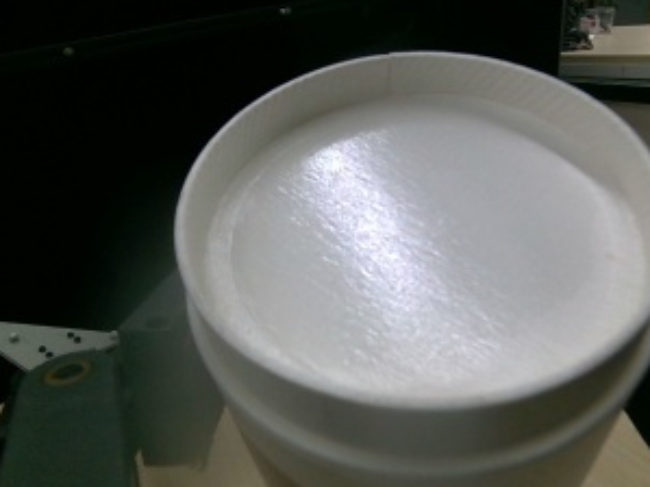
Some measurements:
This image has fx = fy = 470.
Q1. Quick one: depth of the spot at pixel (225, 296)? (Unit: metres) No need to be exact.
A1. 0.07 metres

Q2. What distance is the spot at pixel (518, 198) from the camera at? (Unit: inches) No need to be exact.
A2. 3 inches

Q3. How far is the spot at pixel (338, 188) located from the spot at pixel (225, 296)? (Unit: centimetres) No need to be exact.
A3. 3 centimetres

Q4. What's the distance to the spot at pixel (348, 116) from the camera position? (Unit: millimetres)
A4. 94 millimetres

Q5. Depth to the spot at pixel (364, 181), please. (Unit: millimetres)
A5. 84 millimetres

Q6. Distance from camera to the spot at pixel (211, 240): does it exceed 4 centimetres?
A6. Yes

